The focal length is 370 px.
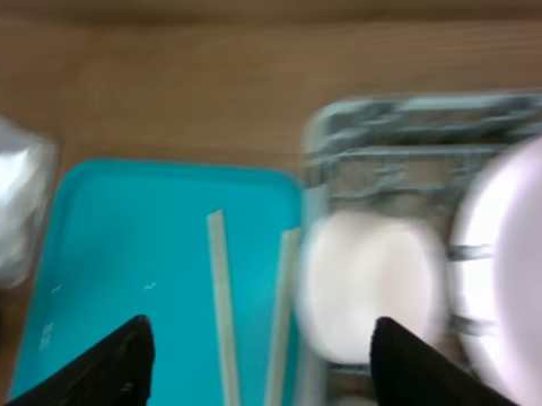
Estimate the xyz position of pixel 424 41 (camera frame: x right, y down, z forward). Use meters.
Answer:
(0.161, -0.171, 0.388)

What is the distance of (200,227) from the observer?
0.39 metres

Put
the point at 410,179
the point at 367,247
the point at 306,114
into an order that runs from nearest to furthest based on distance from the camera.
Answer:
the point at 367,247 → the point at 410,179 → the point at 306,114

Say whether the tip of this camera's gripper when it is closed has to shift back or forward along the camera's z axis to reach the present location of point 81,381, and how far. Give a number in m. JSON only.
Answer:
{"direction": "back", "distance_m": 0.035}

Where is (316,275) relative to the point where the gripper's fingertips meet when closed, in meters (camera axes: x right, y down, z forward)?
(0.033, 0.014, 0.153)

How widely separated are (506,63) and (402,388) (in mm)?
398

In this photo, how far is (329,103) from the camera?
395mm

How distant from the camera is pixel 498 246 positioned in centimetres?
28.1

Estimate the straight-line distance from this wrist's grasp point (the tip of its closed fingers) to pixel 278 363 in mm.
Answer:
281

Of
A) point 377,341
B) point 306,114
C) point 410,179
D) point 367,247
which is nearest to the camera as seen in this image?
point 377,341

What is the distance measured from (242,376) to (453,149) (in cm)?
29.5

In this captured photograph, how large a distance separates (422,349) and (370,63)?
14.76 inches

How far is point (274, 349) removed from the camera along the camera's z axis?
353mm

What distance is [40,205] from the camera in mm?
424

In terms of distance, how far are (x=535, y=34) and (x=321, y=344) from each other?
368 mm

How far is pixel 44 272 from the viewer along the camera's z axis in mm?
415

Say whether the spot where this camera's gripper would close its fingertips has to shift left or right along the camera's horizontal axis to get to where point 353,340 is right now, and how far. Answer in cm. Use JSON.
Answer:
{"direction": "right", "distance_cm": 5.8}

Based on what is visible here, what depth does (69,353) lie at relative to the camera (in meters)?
0.40

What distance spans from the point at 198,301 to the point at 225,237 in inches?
2.82

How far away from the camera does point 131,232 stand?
40.8 cm

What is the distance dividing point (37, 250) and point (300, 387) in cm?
33.6

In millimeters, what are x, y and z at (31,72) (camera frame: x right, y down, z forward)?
(-330, -179, 489)

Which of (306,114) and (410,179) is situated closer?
(410,179)

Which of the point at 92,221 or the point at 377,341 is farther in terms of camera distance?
the point at 92,221

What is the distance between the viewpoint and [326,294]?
0.802 ft

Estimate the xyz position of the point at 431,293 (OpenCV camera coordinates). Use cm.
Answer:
(10.6, 6.0, 24.5)

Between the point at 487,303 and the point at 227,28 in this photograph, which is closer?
the point at 487,303
